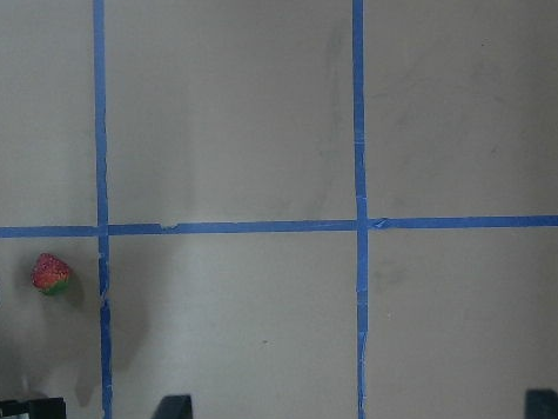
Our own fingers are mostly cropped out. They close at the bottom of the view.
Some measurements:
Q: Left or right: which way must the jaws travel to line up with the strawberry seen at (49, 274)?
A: left
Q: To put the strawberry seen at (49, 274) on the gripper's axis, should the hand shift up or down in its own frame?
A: down
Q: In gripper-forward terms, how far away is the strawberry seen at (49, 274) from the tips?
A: 32.2 centimeters
